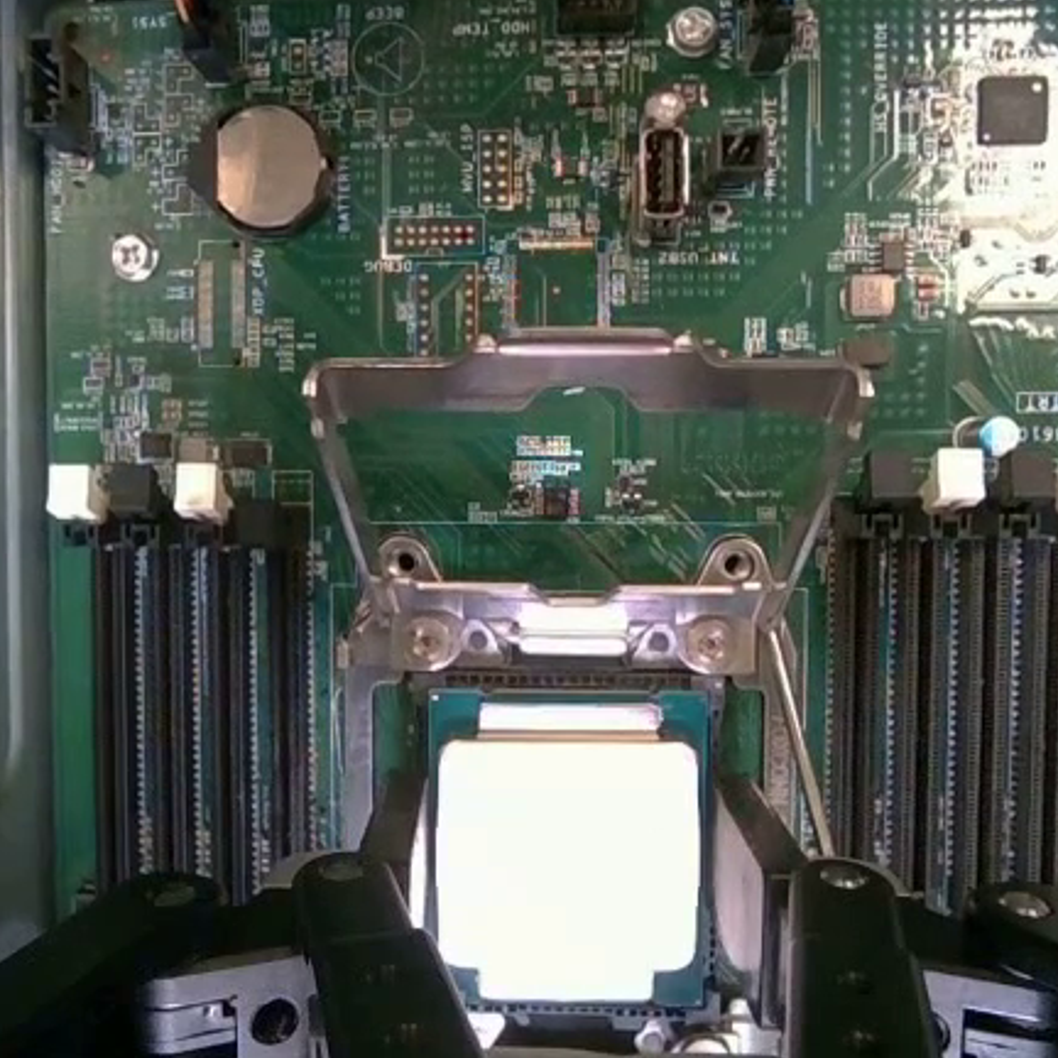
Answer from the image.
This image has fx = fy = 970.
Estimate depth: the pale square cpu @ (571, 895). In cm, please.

14.3cm

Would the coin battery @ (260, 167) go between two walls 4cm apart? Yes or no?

yes

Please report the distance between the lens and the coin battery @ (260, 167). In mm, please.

158mm

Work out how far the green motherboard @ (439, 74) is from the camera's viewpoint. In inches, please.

6.3in

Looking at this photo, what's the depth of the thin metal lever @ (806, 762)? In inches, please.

6.0in

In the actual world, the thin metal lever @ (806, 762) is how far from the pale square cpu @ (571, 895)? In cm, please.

4.3cm

